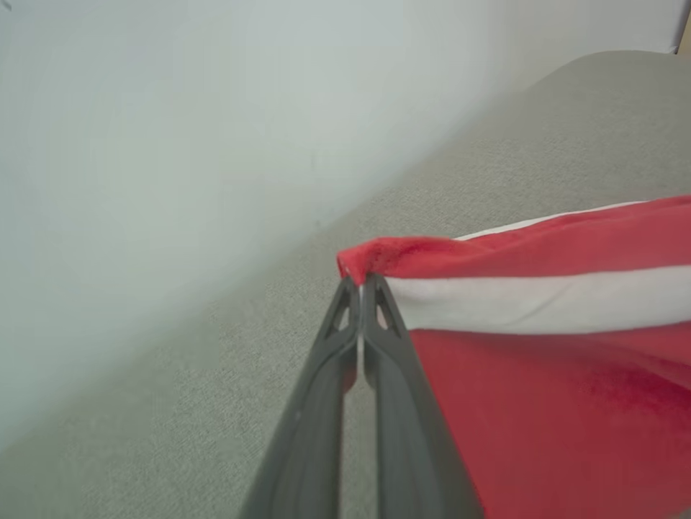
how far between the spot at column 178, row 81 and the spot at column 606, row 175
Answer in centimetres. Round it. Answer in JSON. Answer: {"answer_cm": 42}
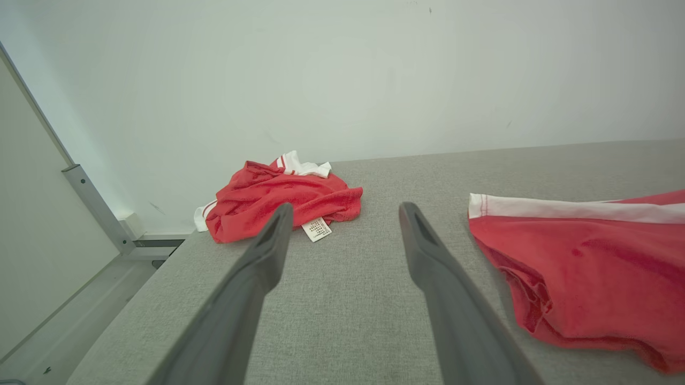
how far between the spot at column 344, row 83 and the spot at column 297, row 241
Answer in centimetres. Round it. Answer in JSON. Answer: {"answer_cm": 44}
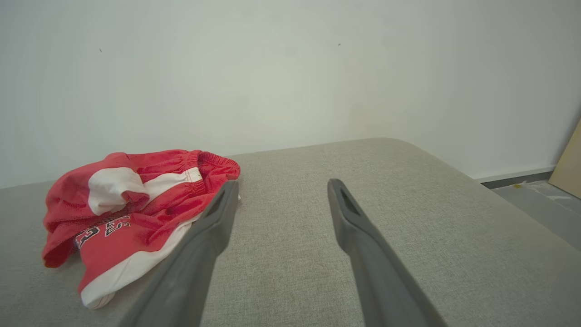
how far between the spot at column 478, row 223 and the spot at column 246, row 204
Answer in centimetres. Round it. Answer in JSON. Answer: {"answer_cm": 29}
